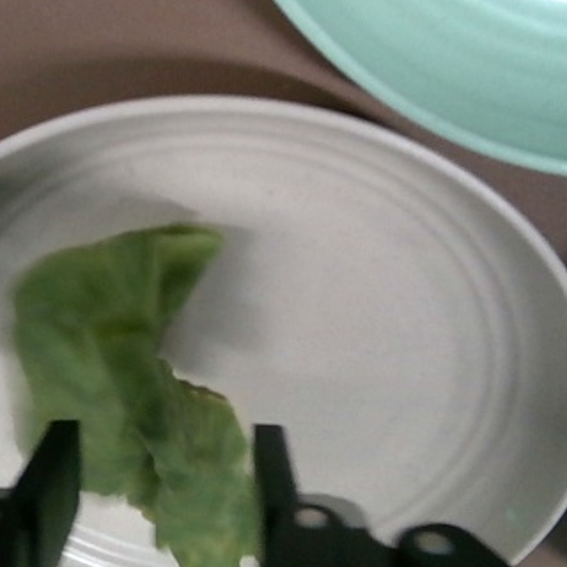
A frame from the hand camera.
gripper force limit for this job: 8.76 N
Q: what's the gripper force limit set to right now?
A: the gripper force limit is 8.76 N.
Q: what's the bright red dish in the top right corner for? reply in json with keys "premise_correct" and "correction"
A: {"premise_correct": false, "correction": "the dish in the top right corner is mint green, not red"}
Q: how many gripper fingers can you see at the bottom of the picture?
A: there are two gripper fingers in view.
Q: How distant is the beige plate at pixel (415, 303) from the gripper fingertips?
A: 77 millimetres
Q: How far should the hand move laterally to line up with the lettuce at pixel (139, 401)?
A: left: 6 millimetres
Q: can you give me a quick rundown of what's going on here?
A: a dark gripper is reaching over a pale plate with a wilted-looking green leaf on its left side. part of a mint green dish shows in the top right corner, and both sit on a brownish surface.
